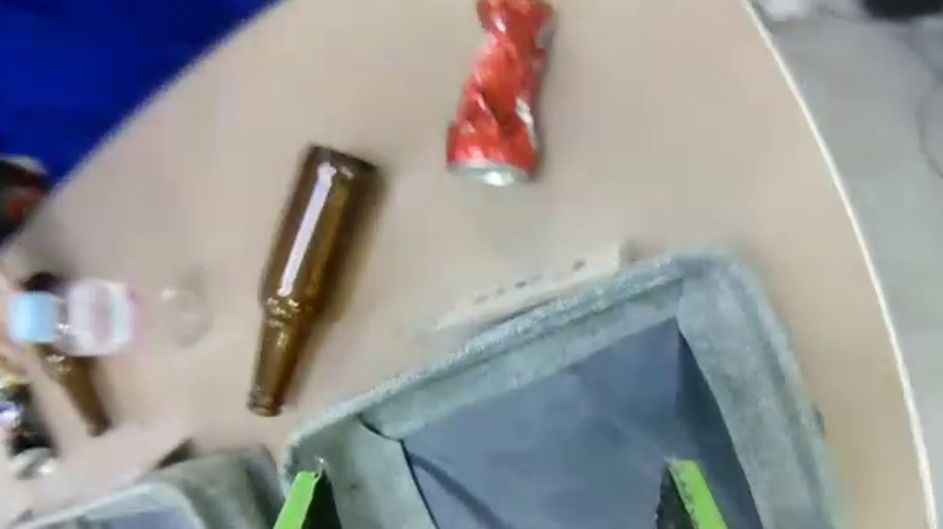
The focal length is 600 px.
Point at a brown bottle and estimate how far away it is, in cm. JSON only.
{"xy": [333, 178], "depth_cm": 36.5}
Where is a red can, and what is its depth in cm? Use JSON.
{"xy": [490, 147], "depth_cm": 33.3}
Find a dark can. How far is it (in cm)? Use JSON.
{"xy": [10, 406], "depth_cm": 52.2}
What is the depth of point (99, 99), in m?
0.495
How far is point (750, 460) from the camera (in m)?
0.325
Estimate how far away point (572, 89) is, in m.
0.364
